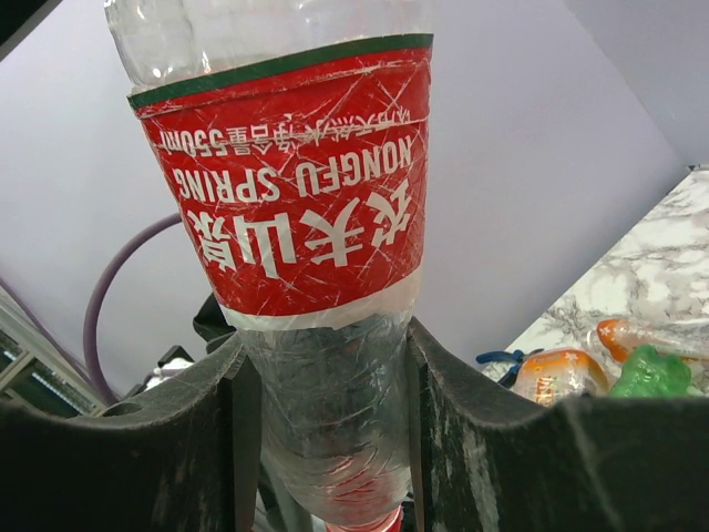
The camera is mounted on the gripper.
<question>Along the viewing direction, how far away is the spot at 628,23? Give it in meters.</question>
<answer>0.683 m</answer>
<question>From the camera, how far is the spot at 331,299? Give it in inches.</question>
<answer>3.6 in</answer>
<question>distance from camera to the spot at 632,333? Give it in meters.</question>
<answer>0.509 m</answer>
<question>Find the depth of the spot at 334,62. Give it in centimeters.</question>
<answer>7.2 cm</answer>
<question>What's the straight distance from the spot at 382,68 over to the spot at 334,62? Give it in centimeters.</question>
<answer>0.9 cm</answer>
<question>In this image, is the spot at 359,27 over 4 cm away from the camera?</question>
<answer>yes</answer>
